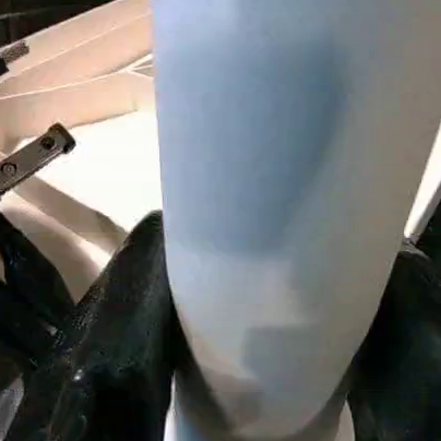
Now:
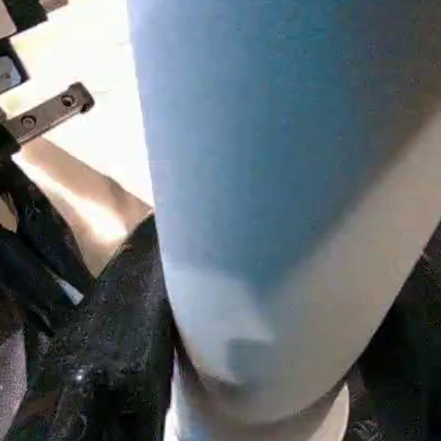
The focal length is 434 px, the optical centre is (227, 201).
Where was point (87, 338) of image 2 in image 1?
on the gripper
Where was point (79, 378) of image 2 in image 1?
on the gripper
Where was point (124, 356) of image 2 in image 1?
on the gripper
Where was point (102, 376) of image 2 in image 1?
on the gripper
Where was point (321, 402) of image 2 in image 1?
on the gripper
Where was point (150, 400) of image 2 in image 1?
on the gripper
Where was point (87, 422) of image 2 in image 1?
on the gripper
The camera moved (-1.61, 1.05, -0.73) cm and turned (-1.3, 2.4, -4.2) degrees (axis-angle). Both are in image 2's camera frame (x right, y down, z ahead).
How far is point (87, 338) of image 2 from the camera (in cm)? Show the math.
In image 1: it moves with the camera, so can't triangulate
Depth: about 6.2 cm
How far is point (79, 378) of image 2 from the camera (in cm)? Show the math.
In image 1: it moves with the camera, so can't triangulate
Depth: about 5.7 cm
